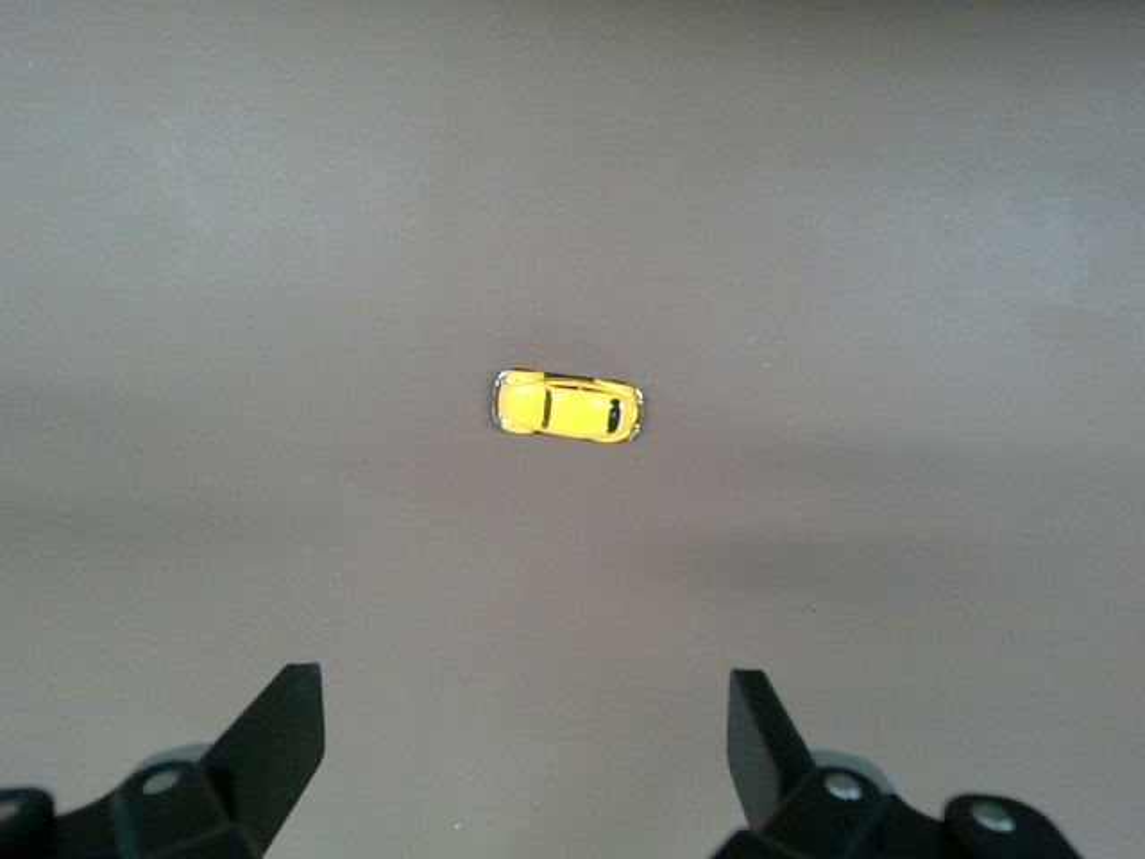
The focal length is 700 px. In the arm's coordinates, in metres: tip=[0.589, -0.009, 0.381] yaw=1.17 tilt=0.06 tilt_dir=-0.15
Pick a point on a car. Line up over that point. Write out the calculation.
Car: at (566, 407)
Where the gripper would land: (550, 430)
Offset right in the image ≈ 0.012 m
Offset up in the image ≈ 0.018 m
Image right, in the arm's axes = (cos(yaw), sin(yaw)) = (cos(1.17), sin(1.17)) = (0.390, 0.921)
Image up, in the arm's axes = (-sin(yaw), cos(yaw)) = (-0.921, 0.390)
Move = offset right × image right + offset up × image up = 0.012 × (0.390, 0.921) + 0.018 × (-0.921, 0.390) = (-0.012, 0.018) m
Target = tip + move = (0.589, -0.009) + (-0.012, 0.018) = (0.577, 0.009) m
Length of the move = √((-0.012)² + 0.018²) = 0.022 m
Lined up before the move (within 0.02 m)? 0.022 ≥ 0.02, so no
